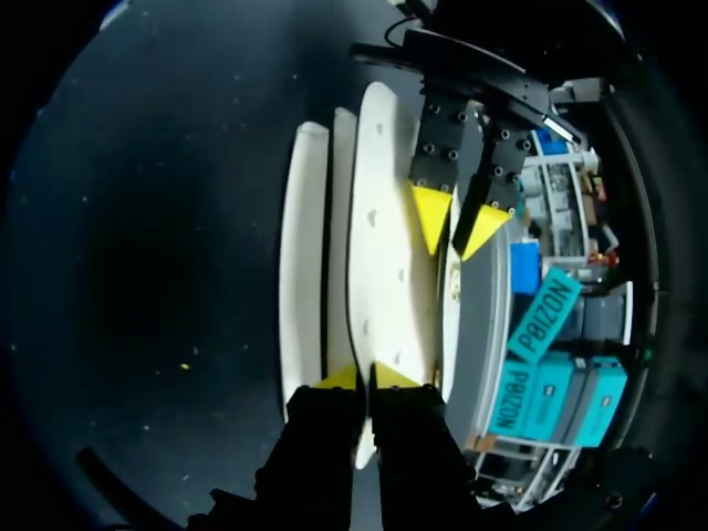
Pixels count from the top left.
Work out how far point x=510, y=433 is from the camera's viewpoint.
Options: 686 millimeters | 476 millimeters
686 millimeters
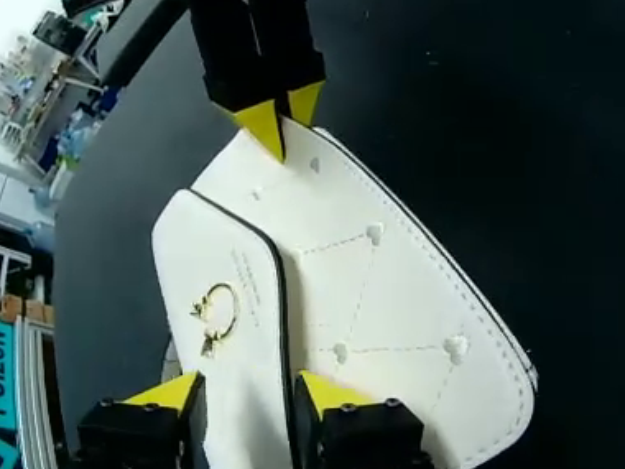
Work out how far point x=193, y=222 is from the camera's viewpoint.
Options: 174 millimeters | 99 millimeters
174 millimeters
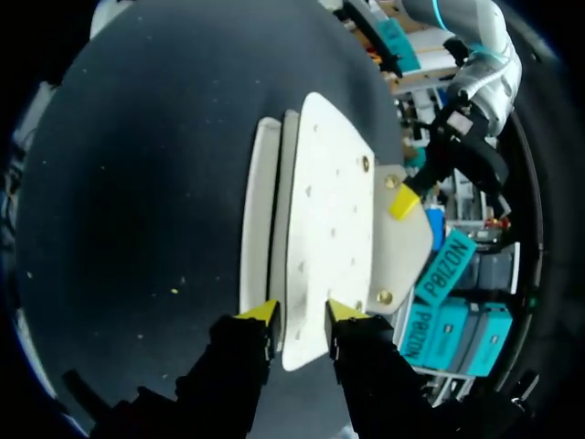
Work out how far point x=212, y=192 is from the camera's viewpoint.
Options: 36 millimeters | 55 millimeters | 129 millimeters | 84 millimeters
129 millimeters
